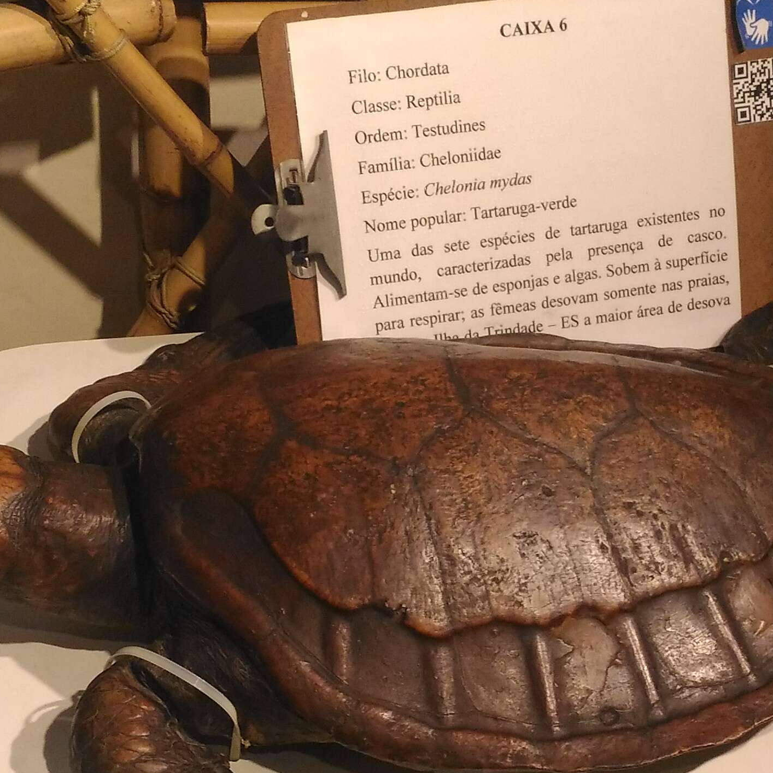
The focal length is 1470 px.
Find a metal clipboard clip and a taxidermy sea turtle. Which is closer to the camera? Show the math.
Metal clipboard clip: at (306, 218), depth ≈ 88.5 cm
Taxidermy sea turtle: at (456, 584), depth ≈ 75.2 cm
Depths: 75.2 < 88.5
Closer: taxidermy sea turtle
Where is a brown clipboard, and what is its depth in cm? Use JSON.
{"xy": [752, 142], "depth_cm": 94.8}
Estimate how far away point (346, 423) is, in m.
0.78
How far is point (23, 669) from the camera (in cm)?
84.5
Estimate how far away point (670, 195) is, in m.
0.94
